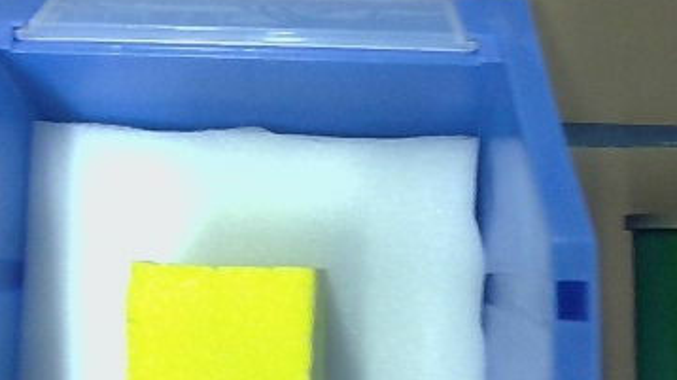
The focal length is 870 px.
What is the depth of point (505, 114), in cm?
28.4
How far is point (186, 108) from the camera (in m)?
0.327
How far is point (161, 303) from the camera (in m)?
0.266
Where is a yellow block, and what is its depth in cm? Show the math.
Position in the image: (220, 379)
Edge pixels: (129, 365), (313, 370)
Span in pixels = √((313 - 129)² + (370 - 365)²) = 184 px
True span ≈ 5.6 cm
Depth = focal length · true span / span in pixels = 870 · 5.6 / 184 = 26.5 cm
